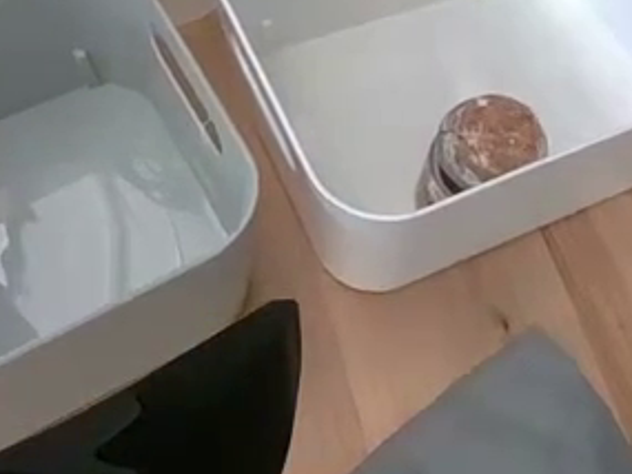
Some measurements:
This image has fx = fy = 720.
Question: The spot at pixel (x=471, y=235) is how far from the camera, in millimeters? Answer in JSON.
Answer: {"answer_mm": 250}

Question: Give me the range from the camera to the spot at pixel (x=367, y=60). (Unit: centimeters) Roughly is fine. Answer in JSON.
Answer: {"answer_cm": 33}

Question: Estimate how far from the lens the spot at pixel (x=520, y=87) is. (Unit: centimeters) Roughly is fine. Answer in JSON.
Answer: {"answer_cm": 32}

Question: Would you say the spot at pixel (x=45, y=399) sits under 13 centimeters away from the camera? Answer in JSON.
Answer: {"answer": false}

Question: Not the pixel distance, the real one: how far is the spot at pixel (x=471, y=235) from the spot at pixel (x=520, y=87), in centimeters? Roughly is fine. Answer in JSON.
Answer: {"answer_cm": 11}

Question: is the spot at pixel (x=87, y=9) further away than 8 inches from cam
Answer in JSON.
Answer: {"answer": true}

